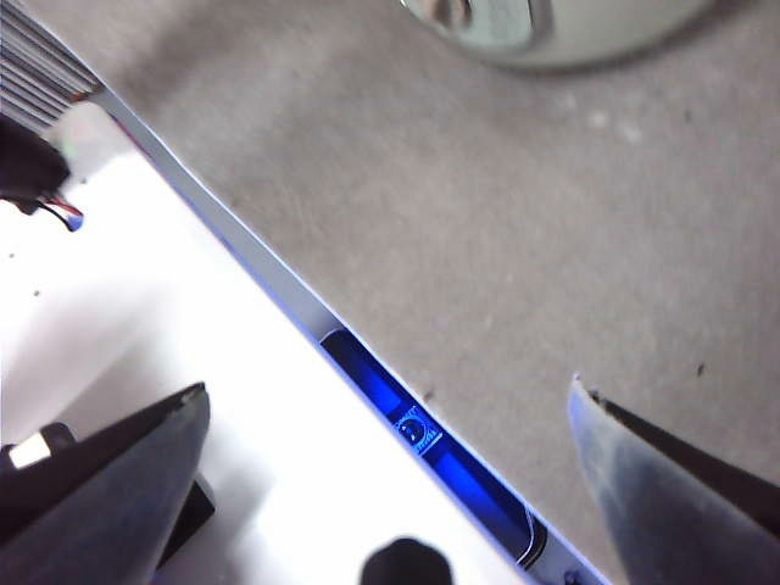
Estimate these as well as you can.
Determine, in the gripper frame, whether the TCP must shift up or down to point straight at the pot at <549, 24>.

up

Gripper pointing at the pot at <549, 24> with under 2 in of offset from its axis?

no

